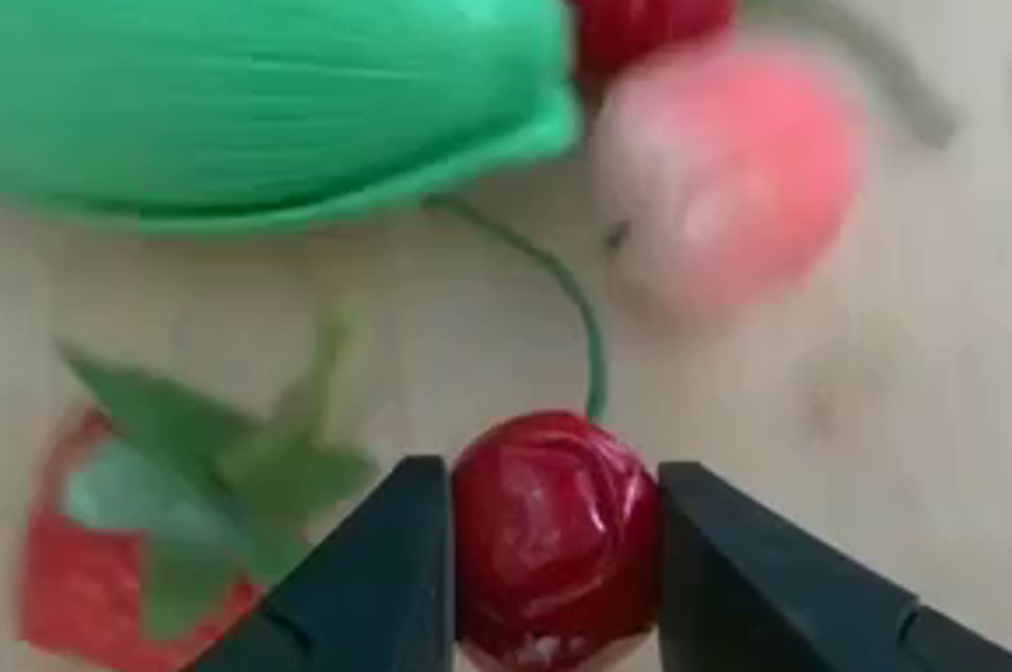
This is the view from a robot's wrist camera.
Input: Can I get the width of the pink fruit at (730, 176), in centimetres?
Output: That'd be about 3.1 centimetres.
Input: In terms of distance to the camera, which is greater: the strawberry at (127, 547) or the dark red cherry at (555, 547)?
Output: The strawberry.
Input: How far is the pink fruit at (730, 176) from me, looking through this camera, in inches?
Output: Looks like 5.0 inches.
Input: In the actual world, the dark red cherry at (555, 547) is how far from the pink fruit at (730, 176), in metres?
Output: Approximately 0.052 metres.
